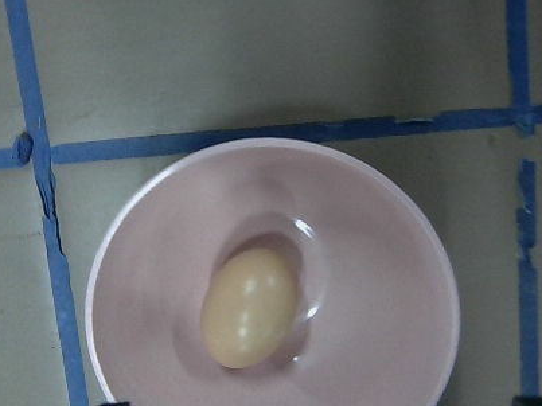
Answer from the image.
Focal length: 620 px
<question>how far apart the spot at pixel x=443, y=188 and the spot at pixel x=188, y=50
(A) 0.233 m (B) 0.413 m (C) 0.131 m (D) 0.734 m</question>
<answer>C</answer>
<question>how far apart the spot at pixel x=385, y=307 and the spot at pixel x=410, y=125
(A) 0.041 m (B) 0.083 m (C) 0.010 m (D) 0.020 m</question>
<answer>B</answer>
<question>how far apart the spot at pixel x=311, y=222 and the spot at pixel x=311, y=199</question>
<answer>0.013 m</answer>
<question>Camera distance of the spot at pixel x=385, y=307?
(A) 0.173 m (B) 0.465 m (C) 0.284 m (D) 0.106 m</question>
<answer>C</answer>
<question>Say which is nearer to the lens: the spot at pixel x=188, y=50 or the spot at pixel x=110, y=363.
(A) the spot at pixel x=188, y=50 (B) the spot at pixel x=110, y=363</question>
<answer>B</answer>
